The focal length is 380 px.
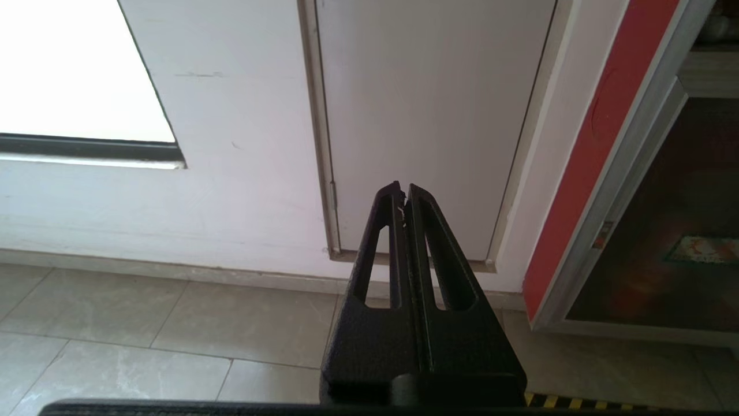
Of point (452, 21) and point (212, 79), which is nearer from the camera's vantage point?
point (452, 21)

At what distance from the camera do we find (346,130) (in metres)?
1.010

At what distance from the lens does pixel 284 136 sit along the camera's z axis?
3.324 feet

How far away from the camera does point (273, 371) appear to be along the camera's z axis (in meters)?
1.204

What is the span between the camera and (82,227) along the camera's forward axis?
138.9cm

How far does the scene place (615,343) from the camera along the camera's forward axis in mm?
1232

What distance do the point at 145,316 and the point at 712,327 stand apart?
1.794 m

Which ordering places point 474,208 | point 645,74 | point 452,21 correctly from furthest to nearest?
point 474,208
point 452,21
point 645,74

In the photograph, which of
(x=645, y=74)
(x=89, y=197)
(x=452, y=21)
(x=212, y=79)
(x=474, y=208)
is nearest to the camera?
(x=645, y=74)

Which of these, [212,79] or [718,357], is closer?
[212,79]

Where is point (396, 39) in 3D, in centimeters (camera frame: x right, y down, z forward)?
(5.9, -38.6, 84.3)

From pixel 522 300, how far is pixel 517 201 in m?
0.432

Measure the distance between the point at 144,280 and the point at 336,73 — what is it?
3.857ft

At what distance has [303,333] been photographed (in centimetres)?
130.1

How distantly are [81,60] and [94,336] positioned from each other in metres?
0.926

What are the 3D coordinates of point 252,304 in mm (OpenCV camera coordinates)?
(-441, 347, 1398)

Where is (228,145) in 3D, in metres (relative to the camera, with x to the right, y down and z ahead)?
(-0.399, -0.183, 1.052)

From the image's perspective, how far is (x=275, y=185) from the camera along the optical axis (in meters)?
1.128

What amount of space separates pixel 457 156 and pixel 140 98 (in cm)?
92.1

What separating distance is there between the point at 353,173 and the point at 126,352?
1.000 m

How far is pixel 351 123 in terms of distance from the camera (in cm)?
99.5

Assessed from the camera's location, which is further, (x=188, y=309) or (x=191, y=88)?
(x=188, y=309)

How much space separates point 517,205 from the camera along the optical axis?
1065 millimetres
